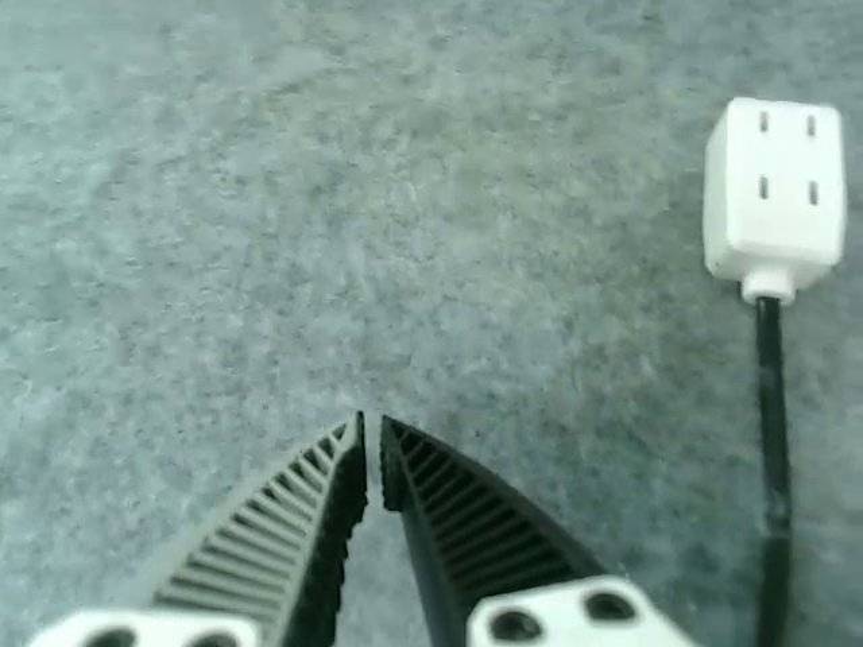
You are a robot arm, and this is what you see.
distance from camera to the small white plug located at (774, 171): 16 cm
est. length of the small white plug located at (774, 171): 5 cm
